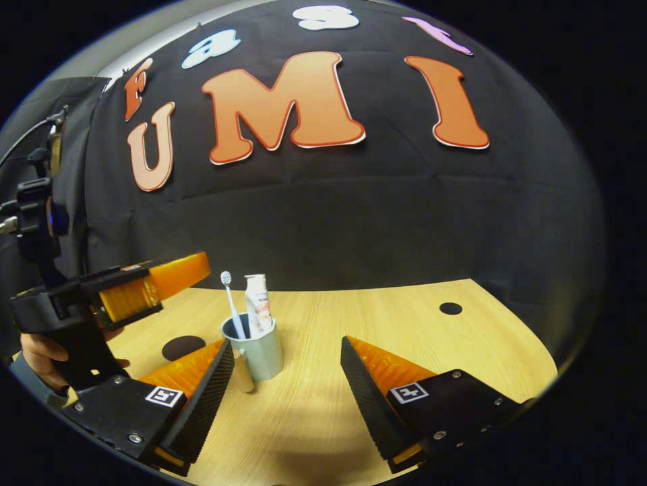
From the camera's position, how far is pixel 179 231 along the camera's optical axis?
54.1 cm

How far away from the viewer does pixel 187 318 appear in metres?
0.414

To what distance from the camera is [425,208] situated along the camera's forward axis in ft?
1.422

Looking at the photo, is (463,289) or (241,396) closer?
(241,396)

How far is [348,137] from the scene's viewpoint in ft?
1.287

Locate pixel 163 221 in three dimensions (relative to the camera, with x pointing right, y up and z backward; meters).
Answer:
(-0.495, 0.084, -0.537)

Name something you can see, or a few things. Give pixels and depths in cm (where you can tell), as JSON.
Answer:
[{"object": "cup", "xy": [262, 352], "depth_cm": 23.8}, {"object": "toothbrush", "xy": [230, 300]}, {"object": "dark round coaster", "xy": [183, 347], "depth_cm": 30.3}, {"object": "tube", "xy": [257, 307], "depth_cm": 26.5}]

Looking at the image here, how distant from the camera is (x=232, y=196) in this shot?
47.9cm

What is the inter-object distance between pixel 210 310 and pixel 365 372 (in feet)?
1.600

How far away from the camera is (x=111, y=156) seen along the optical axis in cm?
47.8

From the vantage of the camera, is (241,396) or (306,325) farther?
(306,325)

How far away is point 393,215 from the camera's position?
1.484ft

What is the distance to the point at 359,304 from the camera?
471 millimetres

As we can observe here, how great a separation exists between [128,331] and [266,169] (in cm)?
56.7

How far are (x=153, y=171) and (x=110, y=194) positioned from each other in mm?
312

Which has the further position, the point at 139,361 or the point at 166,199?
the point at 166,199

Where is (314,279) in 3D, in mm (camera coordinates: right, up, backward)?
(-22, -106, -543)

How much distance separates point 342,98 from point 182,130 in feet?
1.393
